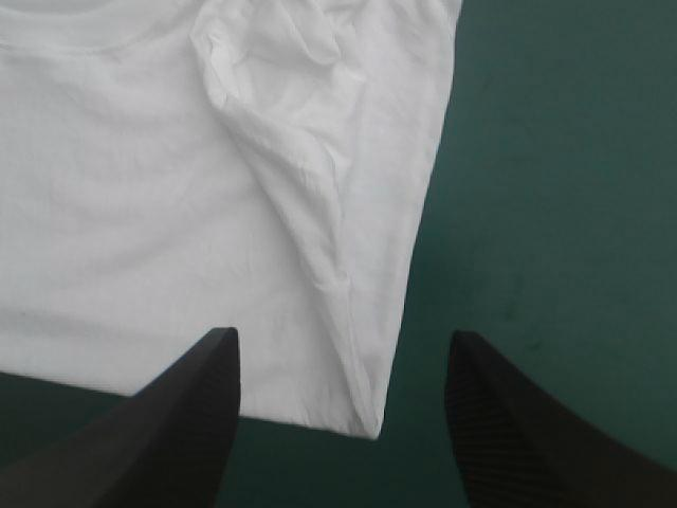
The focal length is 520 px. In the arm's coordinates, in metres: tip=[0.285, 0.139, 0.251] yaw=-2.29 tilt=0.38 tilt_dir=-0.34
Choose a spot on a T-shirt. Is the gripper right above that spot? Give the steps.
T-shirt: at (217, 161)
Going straight down, the gripper lands at: (382, 286)
Error right in the picture ≈ -0.094 m
Error up in the picture ≈ 0.068 m
Picture right, in the arm's axes = (cos(yaw), sin(yaw)) = (cos(-2.29), sin(-2.29)) = (-0.659, -0.752)
Picture up, in the arm's axes = (-sin(yaw), cos(yaw)) = (0.752, -0.659)
Move = error right × picture right + error up × picture up = -0.094 × (-0.659, -0.752) + 0.068 × (0.752, -0.659) = (0.113, 0.026) m
Target = tip + move = (0.285, 0.139) + (0.113, 0.026) = (0.398, 0.165) m
Distance to move = √(0.113² + 0.026²) = 0.116 m
Lined up (within 0.02 m)? 0.116 ≥ 0.02, so no
